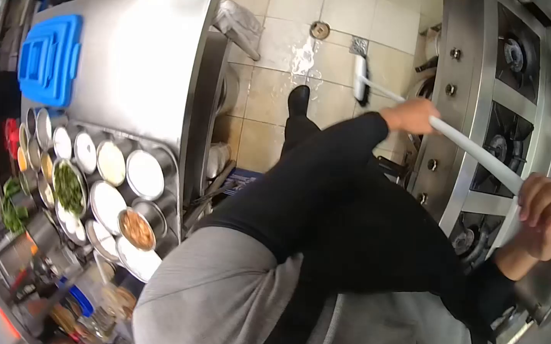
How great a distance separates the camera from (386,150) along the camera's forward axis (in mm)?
1312

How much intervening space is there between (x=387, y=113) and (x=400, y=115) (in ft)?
0.091

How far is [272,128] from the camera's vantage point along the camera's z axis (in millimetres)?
1358

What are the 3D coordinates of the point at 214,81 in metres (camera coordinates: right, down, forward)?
(-0.208, -0.296, 0.729)

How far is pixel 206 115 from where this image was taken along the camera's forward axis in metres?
0.772

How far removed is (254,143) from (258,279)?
1.248 meters

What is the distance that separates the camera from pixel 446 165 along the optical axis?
644 millimetres

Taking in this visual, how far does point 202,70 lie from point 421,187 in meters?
0.895

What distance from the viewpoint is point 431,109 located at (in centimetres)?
41.9

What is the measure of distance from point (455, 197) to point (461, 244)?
0.997 feet

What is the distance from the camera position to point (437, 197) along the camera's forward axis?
0.674 meters

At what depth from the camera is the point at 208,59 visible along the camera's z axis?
0.682 m

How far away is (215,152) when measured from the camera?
1.185 metres

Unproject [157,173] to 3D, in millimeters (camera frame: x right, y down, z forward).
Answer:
(-233, 7, 428)

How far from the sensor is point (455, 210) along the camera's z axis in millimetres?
592

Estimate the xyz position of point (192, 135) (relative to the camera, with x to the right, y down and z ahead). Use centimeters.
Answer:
(-27.5, -11.7, 74.2)

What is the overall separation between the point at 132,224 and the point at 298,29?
120.7 centimetres

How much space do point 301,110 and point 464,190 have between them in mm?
904
